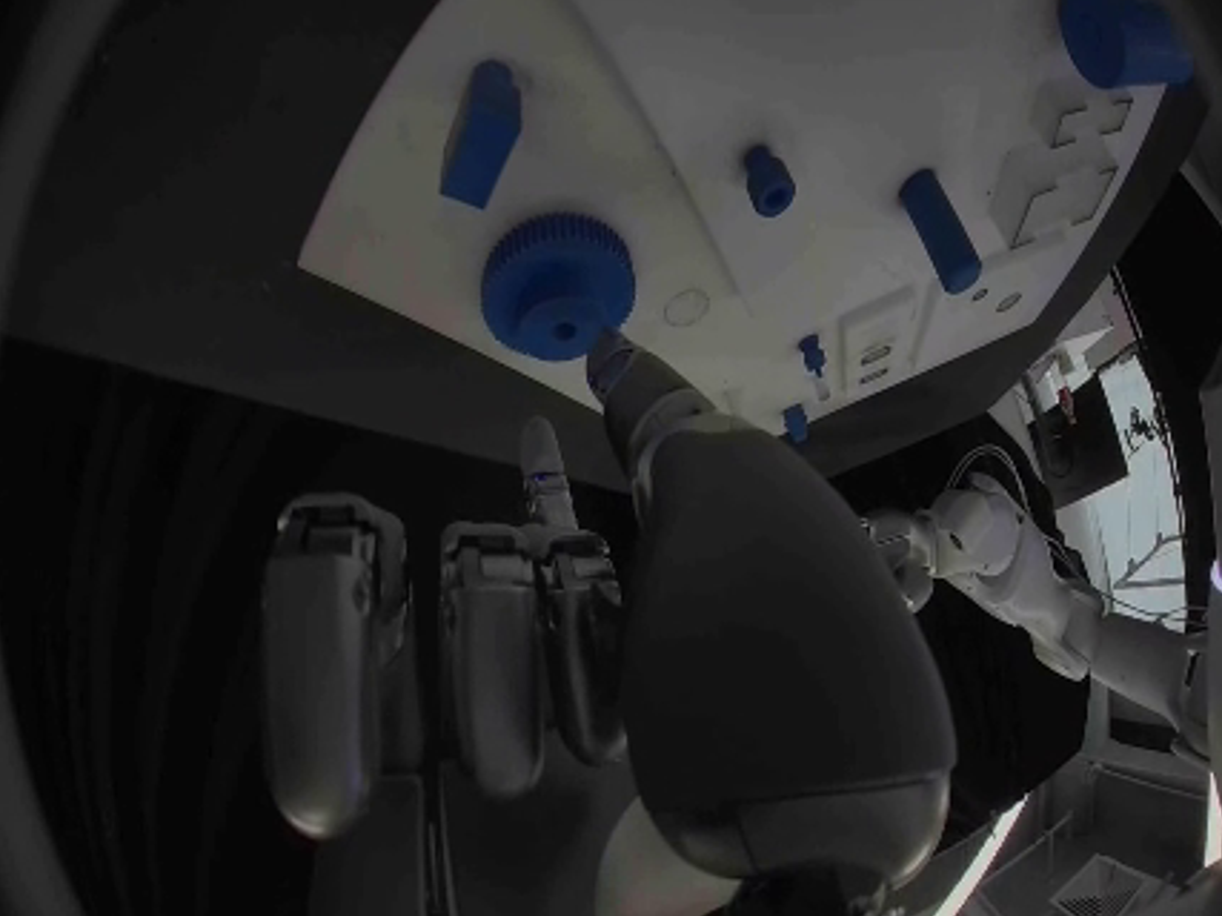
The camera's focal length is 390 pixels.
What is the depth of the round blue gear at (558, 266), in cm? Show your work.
True span: about 4.8 cm
Opposite edges: (558, 216), (558, 359)
Apparent span = 359 - 216 = 143 px
Distance from the camera = focal length * true span / apparent span = 390 * 4.8 / 143 = 13.1 cm
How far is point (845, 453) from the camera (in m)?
0.555
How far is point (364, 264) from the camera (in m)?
0.110
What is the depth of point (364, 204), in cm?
9.1
